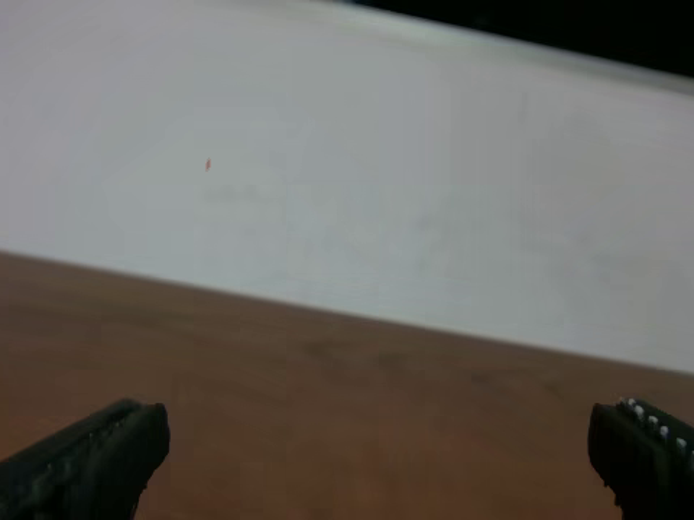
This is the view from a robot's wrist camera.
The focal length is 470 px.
In the real scene, the spot at <447, 324> and the spot at <673, 357> are separated by 34 centimeters, point to point.
The spot at <62, 475> has a depth from the camera of 7 centimeters.
When the spot at <383, 341> and the spot at <44, 383> are compared by distance to the camera, the closer is the spot at <44, 383>.
The spot at <513, 478> lies at roughly 41 centimeters from the camera.
The actual distance between the spot at <62, 475> and the spot at <383, 341> is close to 55 centimeters.
Comparing how far the spot at <673, 357> and the spot at <597, 58> are from the camera, the farther is the spot at <673, 357>.
The depth at the spot at <447, 324> is 65 centimeters.
The distance of the spot at <597, 58> from the spot at <44, 383> is about 68 centimeters.
